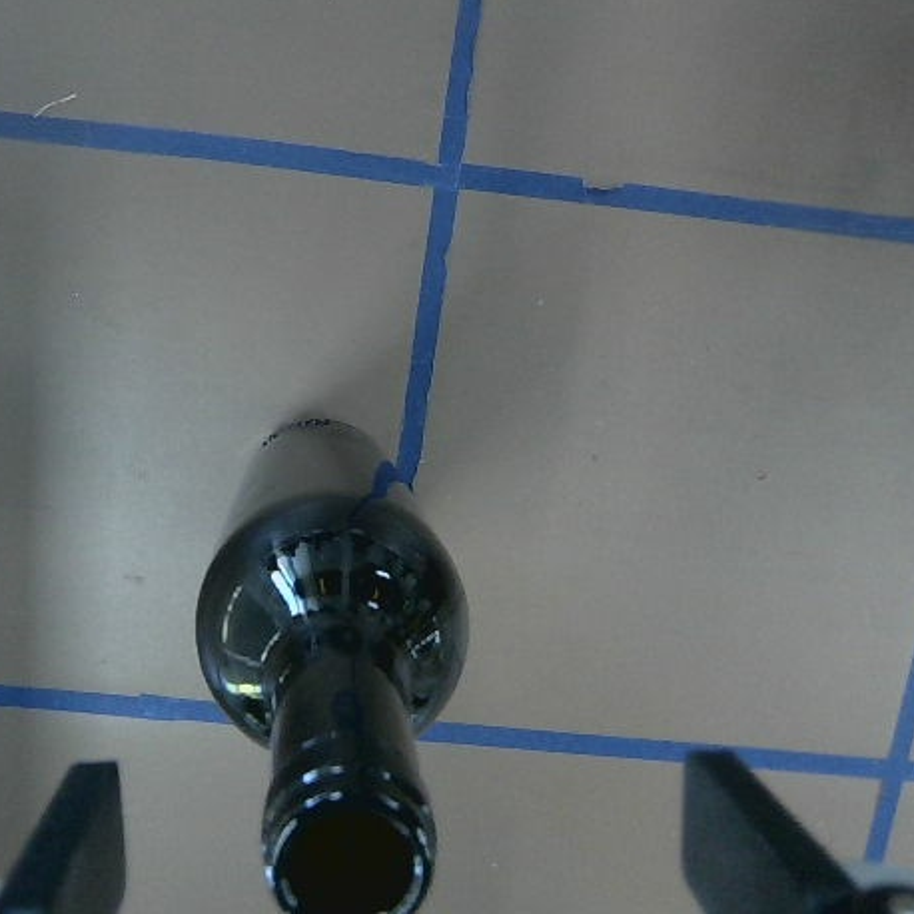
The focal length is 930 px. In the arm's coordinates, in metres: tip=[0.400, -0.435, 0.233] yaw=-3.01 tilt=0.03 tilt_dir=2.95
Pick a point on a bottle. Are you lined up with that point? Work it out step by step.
Bottle: at (330, 619)
Where the gripper would land: (395, 769)
Error right in the image ≈ -0.010 m
Error up in the image ≈ 0.008 m
Image right, in the arm's axes = (cos(yaw), sin(yaw)) = (cos(-3.01), sin(-3.01)) = (-0.991, -0.131)
Image up, in the arm's axes = (-sin(yaw), cos(yaw)) = (0.131, -0.991)
Move = error right · image right + error up · image up = -0.010 · (-0.991, -0.131) + 0.008 · (0.131, -0.991) = (0.011, -0.007) m
New position = tip + move = (0.400, -0.435) + (0.011, -0.007) = (0.411, -0.442) m
Length of the move = √(0.011² + (-0.007)²) = 0.013 m
Lined up (within 0.02 m)? 0.013 < 0.02, so yes
